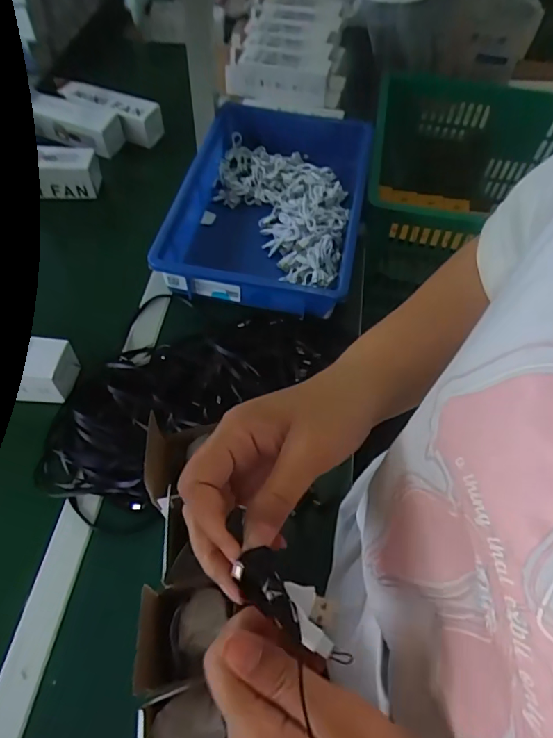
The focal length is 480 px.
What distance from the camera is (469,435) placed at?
0.190 m

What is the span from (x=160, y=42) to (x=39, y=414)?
100.4 cm

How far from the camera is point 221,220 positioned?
0.829 meters

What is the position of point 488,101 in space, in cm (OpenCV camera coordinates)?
(46.3, -58.2, 103.9)

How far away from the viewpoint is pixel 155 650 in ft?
1.124

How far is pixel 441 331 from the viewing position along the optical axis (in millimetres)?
299

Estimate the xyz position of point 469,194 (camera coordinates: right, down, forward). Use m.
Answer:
(0.545, -0.492, 1.341)

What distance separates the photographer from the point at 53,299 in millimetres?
1111

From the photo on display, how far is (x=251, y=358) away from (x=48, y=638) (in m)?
0.387

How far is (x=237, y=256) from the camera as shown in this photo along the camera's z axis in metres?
0.788

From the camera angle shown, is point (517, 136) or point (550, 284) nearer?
point (550, 284)

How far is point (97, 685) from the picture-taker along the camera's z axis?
1.587 feet

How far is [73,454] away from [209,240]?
41.2 cm

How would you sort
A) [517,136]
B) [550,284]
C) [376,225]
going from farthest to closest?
1. [517,136]
2. [376,225]
3. [550,284]

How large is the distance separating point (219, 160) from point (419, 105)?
0.464 meters

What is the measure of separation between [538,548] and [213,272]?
573mm

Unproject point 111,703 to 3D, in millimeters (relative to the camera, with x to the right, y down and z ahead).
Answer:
(-166, 336, 478)

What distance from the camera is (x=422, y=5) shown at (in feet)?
3.478

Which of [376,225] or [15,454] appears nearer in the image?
[15,454]

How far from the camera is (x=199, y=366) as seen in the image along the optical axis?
2.116ft

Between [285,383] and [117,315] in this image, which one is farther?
[117,315]

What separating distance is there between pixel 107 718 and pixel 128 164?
1.074m

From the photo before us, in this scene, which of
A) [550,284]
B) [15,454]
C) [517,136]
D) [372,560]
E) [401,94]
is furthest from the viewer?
[517,136]
